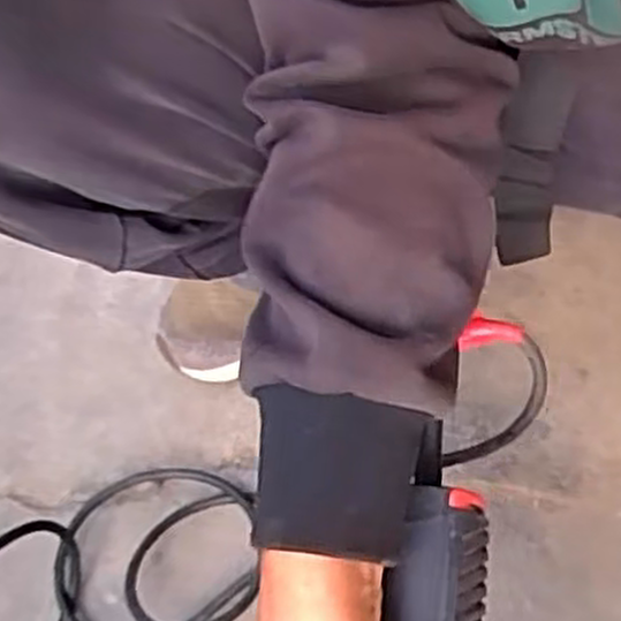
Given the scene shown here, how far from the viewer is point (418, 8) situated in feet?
1.07

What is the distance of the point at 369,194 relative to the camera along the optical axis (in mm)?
348

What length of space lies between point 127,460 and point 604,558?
332mm

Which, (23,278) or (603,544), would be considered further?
(23,278)

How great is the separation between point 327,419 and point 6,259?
500mm

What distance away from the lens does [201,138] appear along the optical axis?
14.37 inches

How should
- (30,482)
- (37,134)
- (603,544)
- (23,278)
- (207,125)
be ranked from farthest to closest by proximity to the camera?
(23,278) → (30,482) → (603,544) → (207,125) → (37,134)

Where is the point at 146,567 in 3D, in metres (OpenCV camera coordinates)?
(-0.103, 0.164, 0.633)

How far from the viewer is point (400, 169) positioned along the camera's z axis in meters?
0.35

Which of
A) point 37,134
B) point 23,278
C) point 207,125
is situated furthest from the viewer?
point 23,278

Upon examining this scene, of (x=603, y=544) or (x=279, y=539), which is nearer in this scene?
(x=279, y=539)

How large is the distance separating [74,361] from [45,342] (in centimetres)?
3.1

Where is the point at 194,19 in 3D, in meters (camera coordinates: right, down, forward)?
(-0.044, -0.110, 0.347)

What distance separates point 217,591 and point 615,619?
255 mm

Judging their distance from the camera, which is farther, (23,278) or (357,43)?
(23,278)

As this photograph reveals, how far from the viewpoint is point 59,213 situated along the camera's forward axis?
0.36 m

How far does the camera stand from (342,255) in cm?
34.8

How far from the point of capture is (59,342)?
0.73m

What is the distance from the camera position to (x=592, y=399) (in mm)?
655

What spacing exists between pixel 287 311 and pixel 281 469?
5.8 centimetres

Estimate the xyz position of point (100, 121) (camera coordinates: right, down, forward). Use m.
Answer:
(-0.074, -0.068, 0.336)

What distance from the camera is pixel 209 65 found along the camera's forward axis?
1.162 feet

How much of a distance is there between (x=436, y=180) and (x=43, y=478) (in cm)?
43.4
